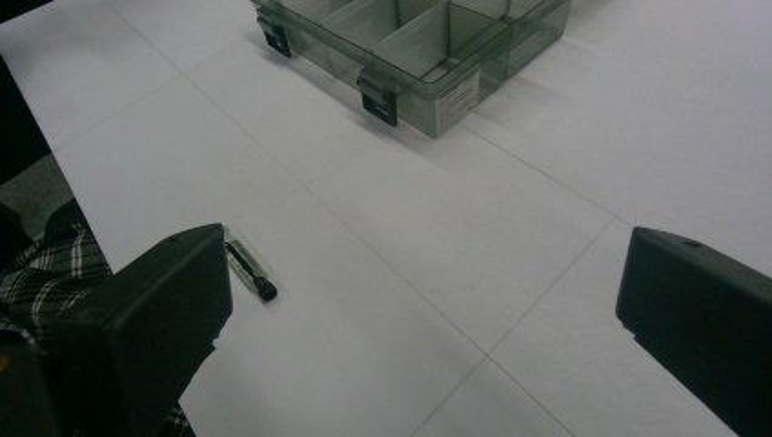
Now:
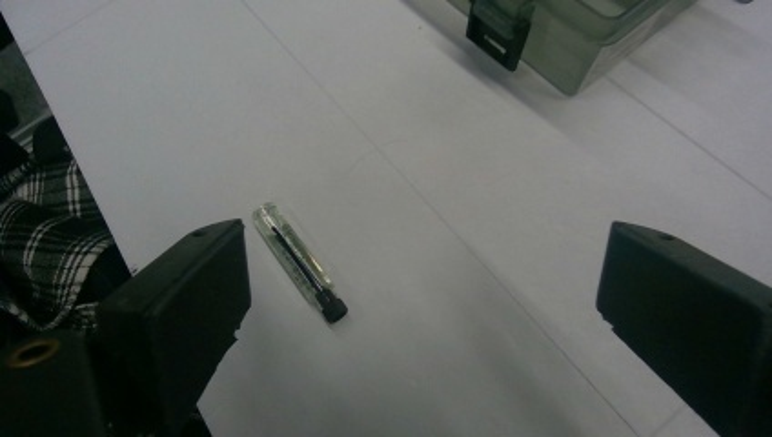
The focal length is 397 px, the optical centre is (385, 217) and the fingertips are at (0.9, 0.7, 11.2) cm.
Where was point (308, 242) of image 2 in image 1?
[251, 250]
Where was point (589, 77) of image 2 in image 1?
[440, 123]
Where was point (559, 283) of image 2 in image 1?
[429, 258]
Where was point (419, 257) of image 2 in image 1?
[331, 252]
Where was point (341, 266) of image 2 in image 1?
[275, 264]
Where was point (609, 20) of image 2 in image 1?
[431, 84]
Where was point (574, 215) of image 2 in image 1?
[439, 213]
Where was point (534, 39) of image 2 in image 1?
[401, 103]
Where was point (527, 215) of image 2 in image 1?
[407, 217]
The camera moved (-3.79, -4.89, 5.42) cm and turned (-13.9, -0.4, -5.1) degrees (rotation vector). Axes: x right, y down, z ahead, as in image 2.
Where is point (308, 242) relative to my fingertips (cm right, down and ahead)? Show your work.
In image 1: (251, 250)
Lens distortion: small
Without the rotation = (251, 250) rotated by (13.9, 0.4, 5.1) degrees = (254, 141)
Disparity in y = 141 - 242 = -101 px
Pixels from centre = 141 - 217 = -76 px
Depth = (focal length * move down - pixels from centre * move ahead) / disparity = (397 * (-4.89) - (-76) * 5.42) / (-101) = (-1941.33 - (-411.92)) / (-101) = -1529.41 / (-101) = 15.1 cm
Right of the camera = (x - centre x) * depth / focal length = (308 - 385) * 15.1 / 397 = -2.9 cm
Down from the camera = (y - centre y) * depth / focal length = (242 - 217) * 15.1 / 397 = 1.0 cm
Offset = (right, down, depth) - fingertips = (-2.9, 1.0, 15.1) - (0.9, 0.7, 11.2) = (-3.8, 0.3, 3.9) cm
Between the fingers? no
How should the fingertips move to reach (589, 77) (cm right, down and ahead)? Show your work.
In image 1: (440, 123)
Lens distortion: small
Without the rotation = (440, 123) rotated by (13.9, 0.4, 5.1) degrees = (462, 19)
Disparity in x = 462 - 589 = -127 px
Pixels from centre = 462 - 385 = 77 px
Depth = (focal length * move right - pixels from centre * move ahead) / disparity = (397 * (-3.79) - 77 * 5.42) / (-127) = (-1504.63 - 417.34) / (-127) = -1921.97 / (-127) = 15.1 cm
Right of the camera = (x - centre x) * depth / focal length = (589 - 385) * 15.1 / 397 = 7.8 cm
Down from the camera = (y - centre y) * depth / focal length = (77 - 217) * 15.1 / 397 = -5.3 cm
Offset = (right, down, depth) - fingertips = (7.8, -5.3, 15.1) - (0.9, 0.7, 11.2) = (6.9, -6.0, 3.9) cm
Between the fingers? no
